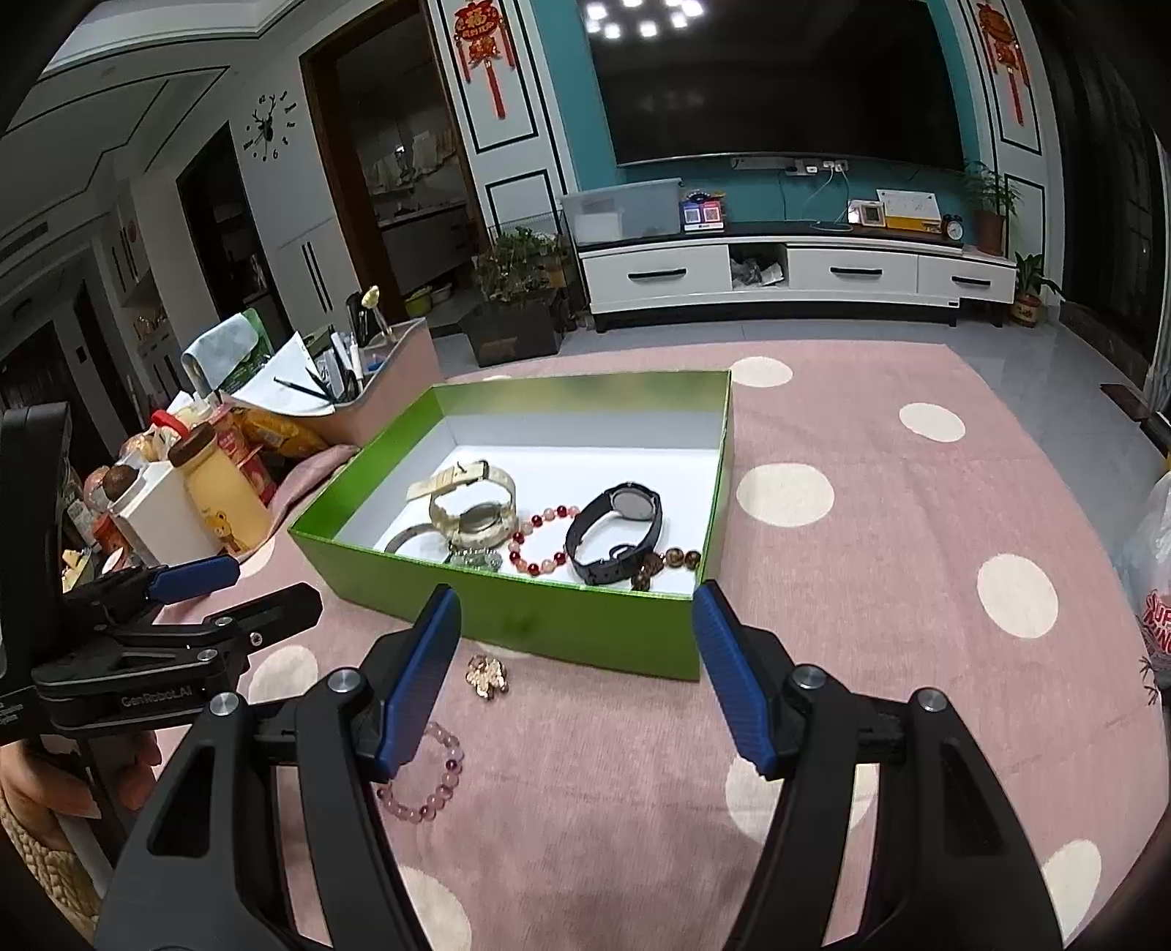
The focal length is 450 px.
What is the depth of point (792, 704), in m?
0.069
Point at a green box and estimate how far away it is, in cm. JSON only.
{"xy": [623, 421], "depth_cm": 36.5}
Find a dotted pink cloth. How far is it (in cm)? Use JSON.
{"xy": [913, 546], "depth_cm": 23.1}
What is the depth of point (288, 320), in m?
2.602
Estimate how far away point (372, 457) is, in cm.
34.4
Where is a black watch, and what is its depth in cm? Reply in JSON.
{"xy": [631, 500], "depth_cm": 29.8}
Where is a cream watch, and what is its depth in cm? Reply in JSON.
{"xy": [485, 523], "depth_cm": 31.7}
